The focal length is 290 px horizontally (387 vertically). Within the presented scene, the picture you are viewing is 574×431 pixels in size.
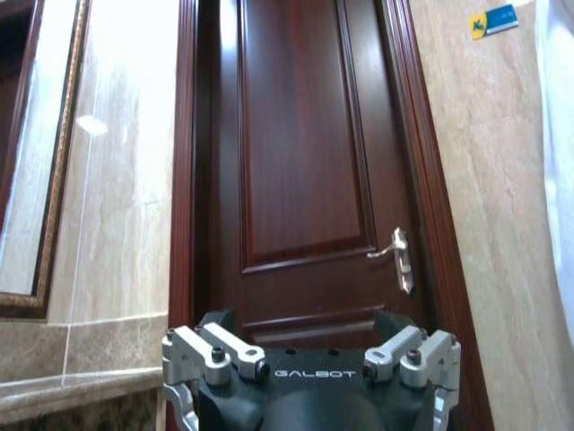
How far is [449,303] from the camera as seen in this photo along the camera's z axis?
2.337 feet

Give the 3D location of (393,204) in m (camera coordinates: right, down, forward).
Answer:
(0.322, -0.036, 0.905)

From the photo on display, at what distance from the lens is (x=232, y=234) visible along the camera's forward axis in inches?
39.82

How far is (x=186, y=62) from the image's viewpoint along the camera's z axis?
106.8 cm

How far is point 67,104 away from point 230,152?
56.2 cm

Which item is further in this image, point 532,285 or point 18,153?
point 18,153

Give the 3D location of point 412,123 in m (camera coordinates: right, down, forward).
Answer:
(0.355, -0.210, 0.841)

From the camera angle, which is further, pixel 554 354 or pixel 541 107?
pixel 541 107

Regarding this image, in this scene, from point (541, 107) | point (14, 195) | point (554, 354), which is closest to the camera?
point (554, 354)

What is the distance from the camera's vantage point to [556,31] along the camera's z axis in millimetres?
797

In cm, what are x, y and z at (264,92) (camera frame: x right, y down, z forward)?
(-10.1, -36.5, 111.3)

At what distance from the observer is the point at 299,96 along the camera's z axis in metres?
1.07

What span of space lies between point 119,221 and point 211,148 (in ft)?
1.21

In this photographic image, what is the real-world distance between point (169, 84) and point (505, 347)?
47.28 inches

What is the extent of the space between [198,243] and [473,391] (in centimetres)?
81.1

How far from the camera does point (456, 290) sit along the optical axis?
0.71 m

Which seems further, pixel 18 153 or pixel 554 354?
pixel 18 153

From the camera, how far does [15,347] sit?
2.520 feet

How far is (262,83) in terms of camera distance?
1.12 meters

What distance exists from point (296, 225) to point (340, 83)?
16.55 inches

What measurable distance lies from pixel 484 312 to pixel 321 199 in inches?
19.93

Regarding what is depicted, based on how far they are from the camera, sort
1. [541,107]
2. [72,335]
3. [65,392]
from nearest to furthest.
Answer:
[65,392]
[541,107]
[72,335]

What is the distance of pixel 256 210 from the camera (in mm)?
1012
